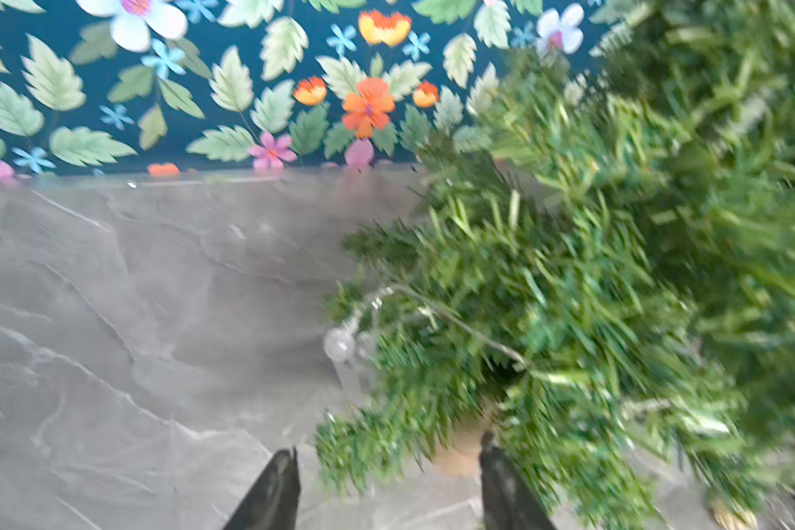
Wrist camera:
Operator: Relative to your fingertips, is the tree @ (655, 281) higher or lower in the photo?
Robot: Higher
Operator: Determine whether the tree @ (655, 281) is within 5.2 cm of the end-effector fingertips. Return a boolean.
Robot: False
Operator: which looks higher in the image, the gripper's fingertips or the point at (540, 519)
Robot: The gripper's fingertips
